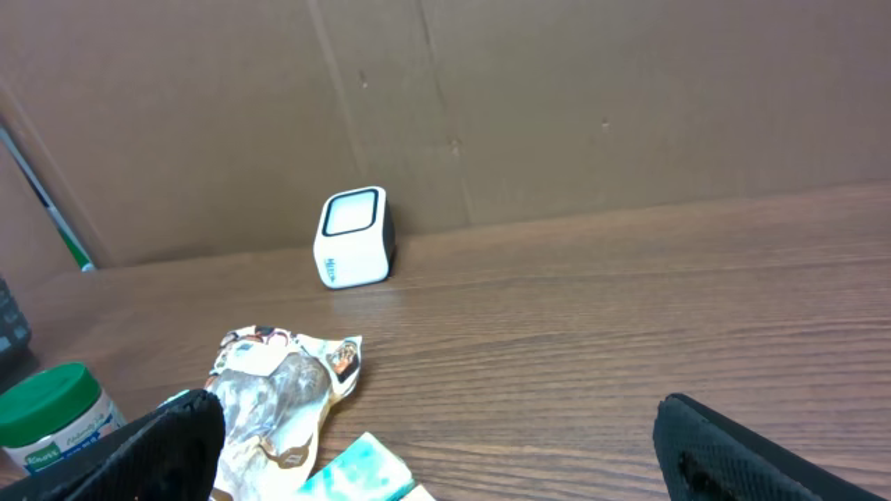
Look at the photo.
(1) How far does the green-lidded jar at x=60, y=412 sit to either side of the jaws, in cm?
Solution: left: 28.2 cm
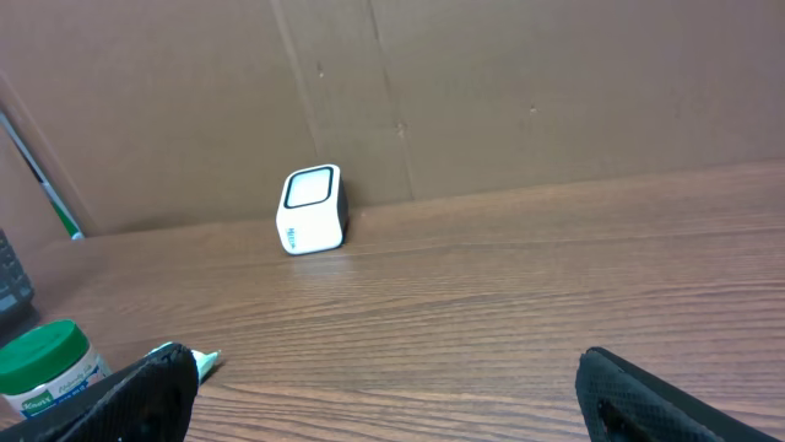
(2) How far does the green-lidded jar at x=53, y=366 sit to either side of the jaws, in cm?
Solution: left: 28.2 cm
